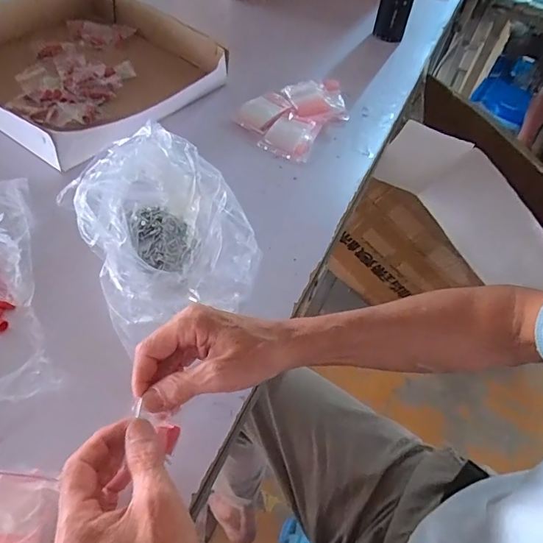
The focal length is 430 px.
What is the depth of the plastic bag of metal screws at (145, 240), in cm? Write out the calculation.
Edge pixels: (146, 123), (231, 311)
Real span ≈ 22.2 cm
Span in pixels = sqrt((231 - 146)^2 + (311 - 123)^2) = 206 px
Distance from the camera = focal length * real span / span in pixels = 430 * 22.2 / 206 = 46.3 cm
